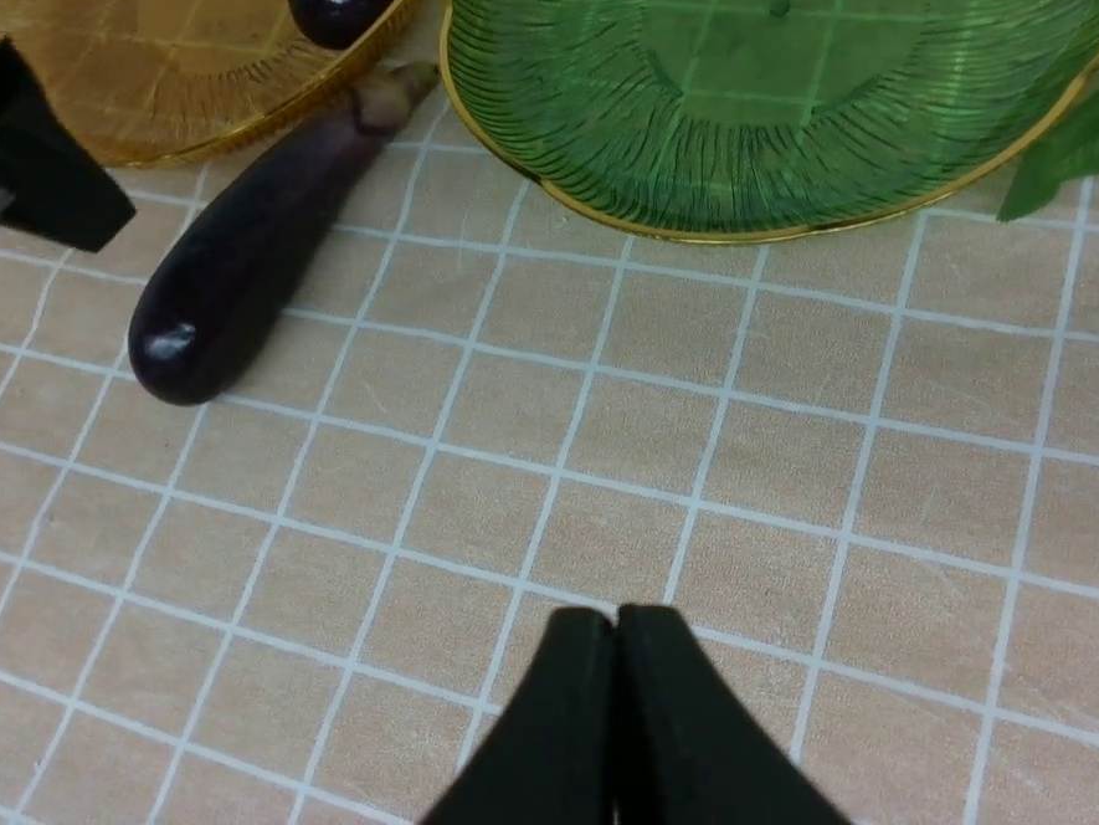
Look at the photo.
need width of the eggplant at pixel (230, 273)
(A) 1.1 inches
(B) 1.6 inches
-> (B) 1.6 inches
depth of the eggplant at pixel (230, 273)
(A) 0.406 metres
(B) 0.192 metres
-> (A) 0.406 metres
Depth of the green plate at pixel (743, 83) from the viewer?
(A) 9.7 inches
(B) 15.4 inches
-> (B) 15.4 inches
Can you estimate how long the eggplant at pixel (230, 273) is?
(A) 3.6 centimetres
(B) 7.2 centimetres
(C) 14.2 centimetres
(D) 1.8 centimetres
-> (C) 14.2 centimetres
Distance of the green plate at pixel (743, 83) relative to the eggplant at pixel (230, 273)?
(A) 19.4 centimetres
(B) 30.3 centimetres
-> (A) 19.4 centimetres
